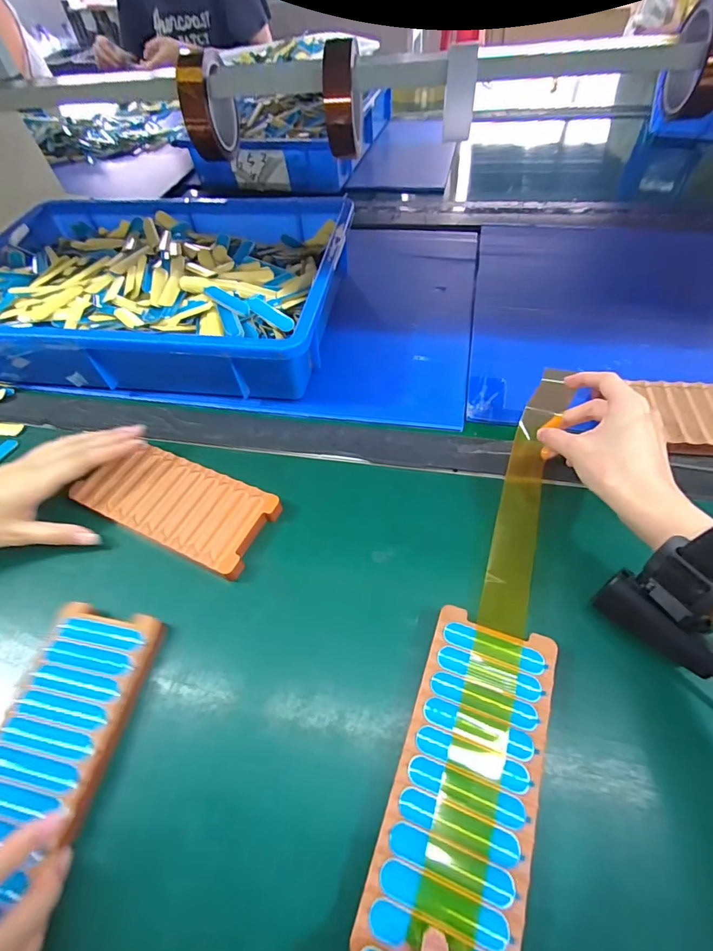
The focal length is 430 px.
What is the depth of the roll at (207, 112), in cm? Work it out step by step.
Edges: (196, 50), (221, 161)
Real size ≈ 13.6 cm
Size in pixels = √((221 - 196)² + (161 - 50)²) = 114 px
Depth = focal length · real size / size in pixels = 430 · 13.6 / 114 = 51.3 cm
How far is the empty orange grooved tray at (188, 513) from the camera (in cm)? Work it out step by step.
Edges: (74, 483), (243, 568)
Real size ≈ 16.0 cm
Size in pixels = √((243 - 74)² + (568 - 483)²) = 189 px
Depth = focal length · real size / size in pixels = 430 · 16.0 / 189 = 36.4 cm
